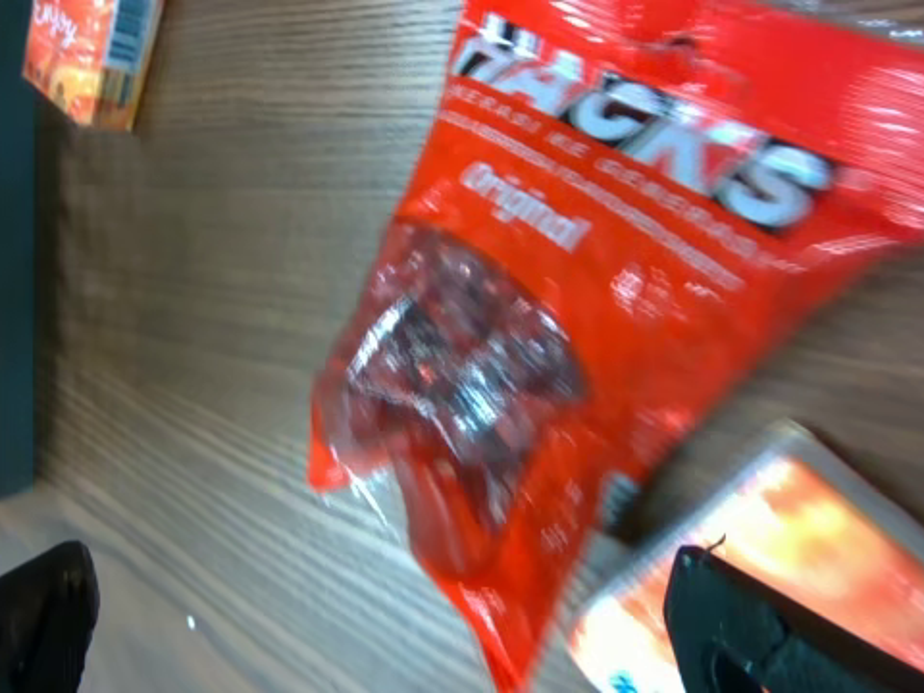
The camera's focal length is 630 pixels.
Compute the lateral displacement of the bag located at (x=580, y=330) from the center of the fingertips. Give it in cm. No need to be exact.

Right 4 cm

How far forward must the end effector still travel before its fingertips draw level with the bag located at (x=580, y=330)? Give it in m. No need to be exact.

~0.05 m

